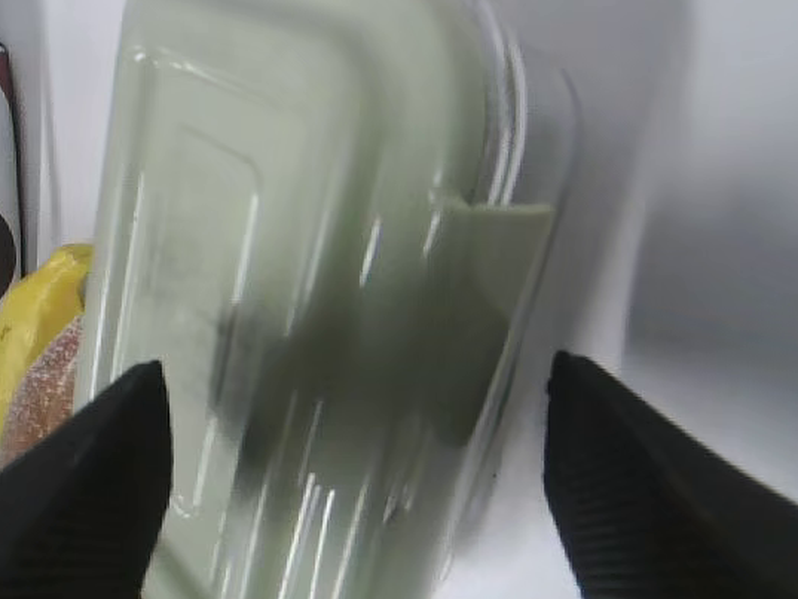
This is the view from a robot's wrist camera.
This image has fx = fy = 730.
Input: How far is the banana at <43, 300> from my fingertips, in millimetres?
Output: 213 mm
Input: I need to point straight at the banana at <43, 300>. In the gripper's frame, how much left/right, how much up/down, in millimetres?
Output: 122 mm to the left, then 65 mm down
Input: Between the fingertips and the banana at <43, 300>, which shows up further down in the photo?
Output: the fingertips
